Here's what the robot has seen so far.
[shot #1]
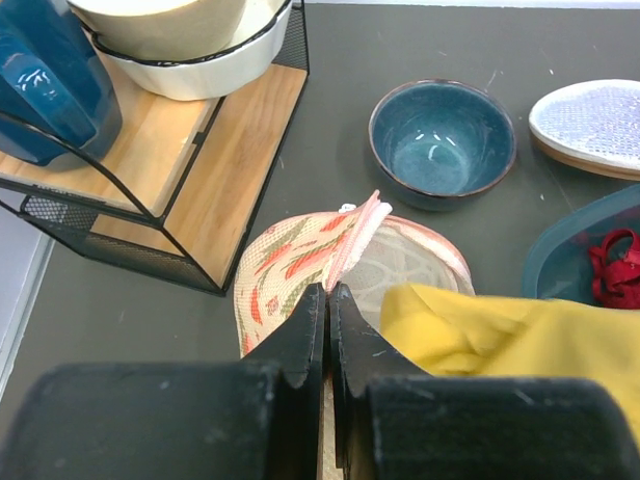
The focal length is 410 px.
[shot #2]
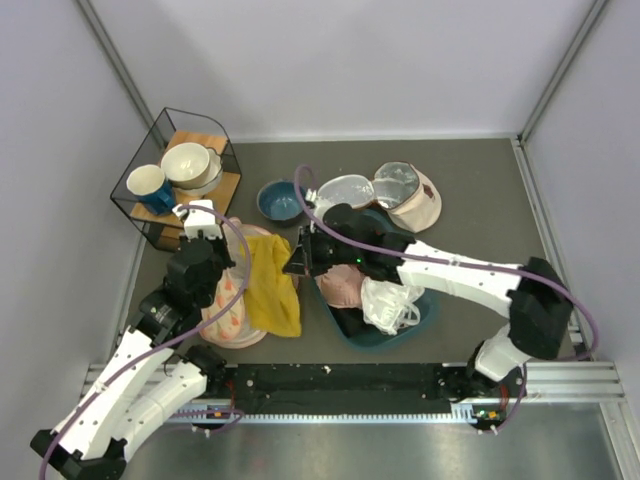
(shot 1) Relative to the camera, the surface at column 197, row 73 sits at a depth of 25 centimetres.
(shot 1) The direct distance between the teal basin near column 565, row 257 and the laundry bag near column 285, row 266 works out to 31 centimetres.
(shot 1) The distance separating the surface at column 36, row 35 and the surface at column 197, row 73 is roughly 9 centimetres.
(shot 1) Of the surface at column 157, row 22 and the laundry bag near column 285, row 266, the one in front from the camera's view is the laundry bag near column 285, row 266.
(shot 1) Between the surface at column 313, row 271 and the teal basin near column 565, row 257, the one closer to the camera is the surface at column 313, row 271.
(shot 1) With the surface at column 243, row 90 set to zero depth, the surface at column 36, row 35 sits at -30 centimetres.
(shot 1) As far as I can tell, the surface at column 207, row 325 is 38 centimetres from the camera.
